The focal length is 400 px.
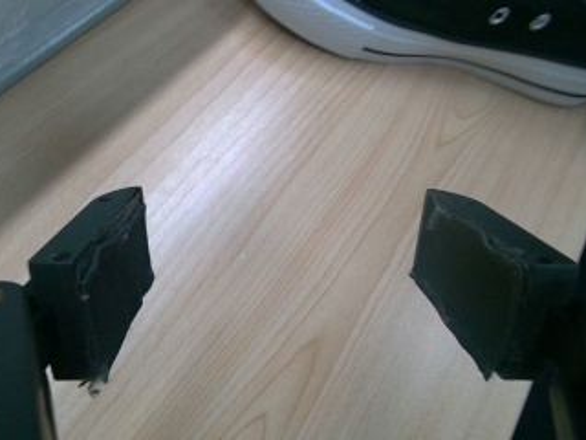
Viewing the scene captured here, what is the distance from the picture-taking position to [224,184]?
205mm

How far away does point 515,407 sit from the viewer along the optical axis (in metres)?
0.199

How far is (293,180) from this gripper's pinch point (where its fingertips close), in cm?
10.9

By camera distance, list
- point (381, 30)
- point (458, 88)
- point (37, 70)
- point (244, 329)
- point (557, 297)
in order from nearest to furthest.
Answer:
point (557, 297) < point (244, 329) < point (37, 70) < point (381, 30) < point (458, 88)

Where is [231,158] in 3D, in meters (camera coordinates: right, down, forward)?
(-0.033, -0.033, 0.212)

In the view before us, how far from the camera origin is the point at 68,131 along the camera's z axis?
0.196 meters

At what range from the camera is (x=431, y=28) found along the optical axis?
0.791 ft

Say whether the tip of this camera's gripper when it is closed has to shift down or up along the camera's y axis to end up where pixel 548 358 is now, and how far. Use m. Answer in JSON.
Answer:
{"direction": "down", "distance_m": 0.031}

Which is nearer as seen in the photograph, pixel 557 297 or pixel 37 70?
pixel 557 297

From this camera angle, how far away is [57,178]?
186 millimetres

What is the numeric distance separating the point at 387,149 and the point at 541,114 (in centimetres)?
11.9

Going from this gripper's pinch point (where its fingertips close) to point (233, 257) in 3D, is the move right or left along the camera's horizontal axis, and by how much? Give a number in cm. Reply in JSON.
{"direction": "left", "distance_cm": 2.5}

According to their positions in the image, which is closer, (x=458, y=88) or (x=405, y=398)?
(x=405, y=398)

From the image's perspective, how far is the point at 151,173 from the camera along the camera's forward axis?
0.650 feet

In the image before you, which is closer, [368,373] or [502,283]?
[502,283]

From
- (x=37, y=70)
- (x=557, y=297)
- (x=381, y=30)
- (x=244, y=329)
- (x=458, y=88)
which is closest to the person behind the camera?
(x=557, y=297)

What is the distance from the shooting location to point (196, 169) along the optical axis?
0.672ft

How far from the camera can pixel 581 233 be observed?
0.247m

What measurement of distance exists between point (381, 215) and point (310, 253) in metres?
0.047

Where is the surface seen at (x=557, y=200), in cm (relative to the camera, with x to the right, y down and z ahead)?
(15.8, -1.2, 25.2)

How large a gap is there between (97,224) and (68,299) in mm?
18

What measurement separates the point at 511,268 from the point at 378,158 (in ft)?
0.540

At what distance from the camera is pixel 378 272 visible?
0.682ft

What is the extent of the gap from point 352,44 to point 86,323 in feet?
0.755

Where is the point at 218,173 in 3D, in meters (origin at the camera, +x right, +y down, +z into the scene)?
(-0.039, -0.025, 0.207)

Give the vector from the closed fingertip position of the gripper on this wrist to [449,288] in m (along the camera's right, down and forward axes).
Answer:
(0.040, 0.020, -0.014)

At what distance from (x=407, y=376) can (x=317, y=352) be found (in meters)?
0.045
